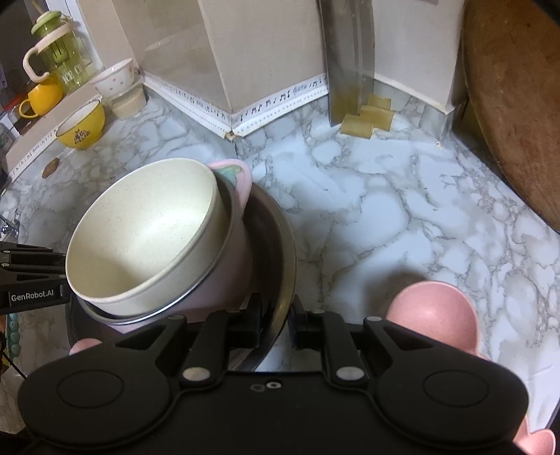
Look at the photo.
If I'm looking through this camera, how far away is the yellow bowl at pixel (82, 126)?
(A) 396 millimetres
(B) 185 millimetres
A
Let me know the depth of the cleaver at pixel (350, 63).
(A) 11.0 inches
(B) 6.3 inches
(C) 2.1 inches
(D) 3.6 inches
A
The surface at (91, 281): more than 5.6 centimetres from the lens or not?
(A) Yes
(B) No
A
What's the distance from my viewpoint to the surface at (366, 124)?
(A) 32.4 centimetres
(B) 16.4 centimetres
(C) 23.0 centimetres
A
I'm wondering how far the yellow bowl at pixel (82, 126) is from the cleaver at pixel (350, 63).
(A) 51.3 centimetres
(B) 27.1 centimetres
A
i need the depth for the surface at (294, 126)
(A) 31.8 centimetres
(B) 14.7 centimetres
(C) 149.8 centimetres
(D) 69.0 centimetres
A
